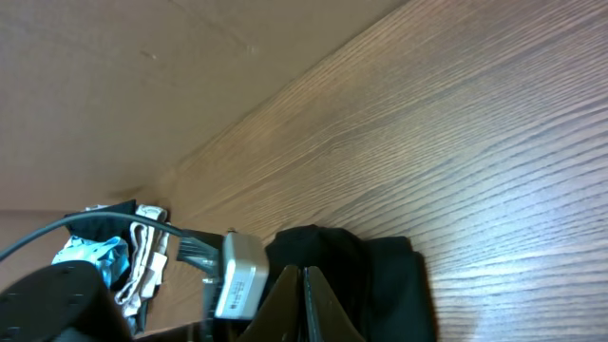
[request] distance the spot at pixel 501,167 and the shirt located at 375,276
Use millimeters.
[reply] 184
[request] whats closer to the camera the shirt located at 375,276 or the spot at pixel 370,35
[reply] shirt located at 375,276
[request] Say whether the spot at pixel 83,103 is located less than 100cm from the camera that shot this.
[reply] yep
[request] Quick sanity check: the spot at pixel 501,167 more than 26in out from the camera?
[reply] nope
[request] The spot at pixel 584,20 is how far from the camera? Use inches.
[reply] 12.4
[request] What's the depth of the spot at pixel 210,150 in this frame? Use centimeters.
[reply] 69.9
